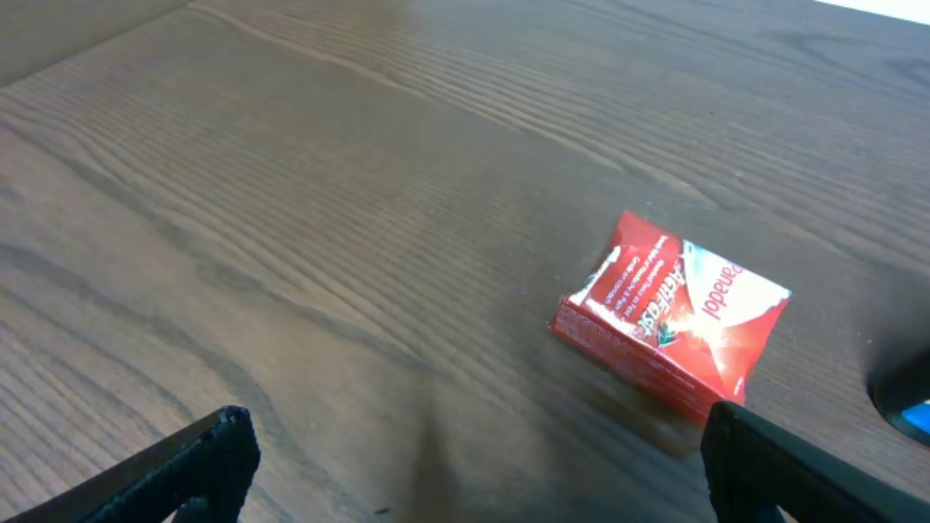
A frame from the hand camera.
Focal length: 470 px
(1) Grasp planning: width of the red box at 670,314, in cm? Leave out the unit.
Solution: 7.5
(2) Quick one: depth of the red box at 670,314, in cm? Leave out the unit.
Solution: 20.3
